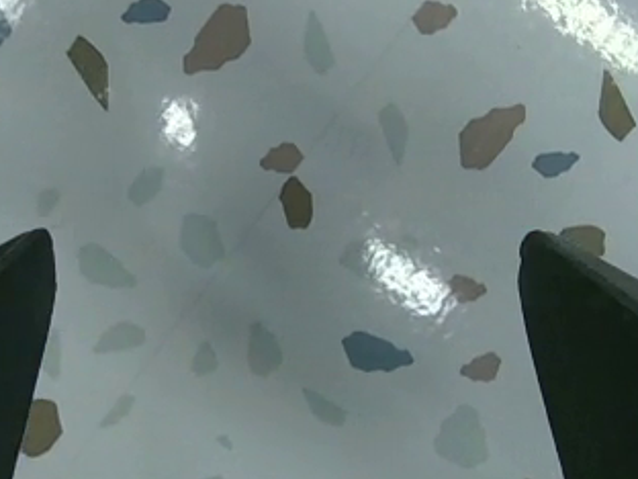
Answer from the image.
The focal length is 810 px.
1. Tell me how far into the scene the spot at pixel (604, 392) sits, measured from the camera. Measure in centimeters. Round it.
11 centimeters.
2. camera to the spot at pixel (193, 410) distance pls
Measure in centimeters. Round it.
23 centimeters.
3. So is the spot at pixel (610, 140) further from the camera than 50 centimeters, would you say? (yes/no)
No.
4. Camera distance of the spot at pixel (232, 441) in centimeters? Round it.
23 centimeters.
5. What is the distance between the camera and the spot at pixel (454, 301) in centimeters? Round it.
22 centimeters.
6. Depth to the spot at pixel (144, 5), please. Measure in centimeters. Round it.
19 centimeters.
